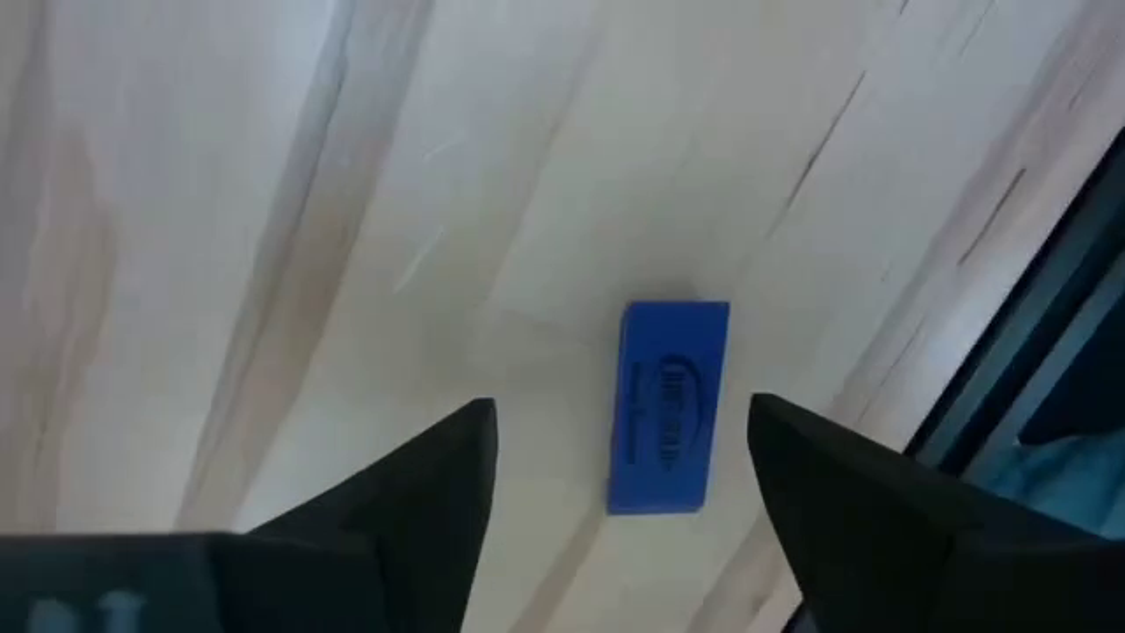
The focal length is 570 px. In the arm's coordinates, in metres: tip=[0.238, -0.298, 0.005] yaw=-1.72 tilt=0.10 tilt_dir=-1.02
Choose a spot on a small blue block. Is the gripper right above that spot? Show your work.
Small blue block: at (668, 408)
Going straight down, the gripper lands at: (615, 407)
Error right in the image ~ 0.011 m
Error up in the image ~ 0.000 m
Image right, in the arm's axes = (cos(yaw), sin(yaw)) = (cos(-1.72), sin(-1.72)) = (-0.149, -0.989)
Image up, in the arm's axes = (-sin(yaw), cos(yaw)) = (0.989, -0.149)
Move = error right * image right + error up * image up = 0.011 * (-0.149, -0.989) + 0.000 * (0.989, -0.149) = (-0.002, -0.011) m
New position = tip + move = (0.238, -0.298) + (-0.002, -0.011) = (0.236, -0.309) m
Distance to move = sqrt((-0.002)**2 + (-0.011)**2) = 0.011 m
Lined up (within 0.02 m)? 0.011 < 0.02, so yes
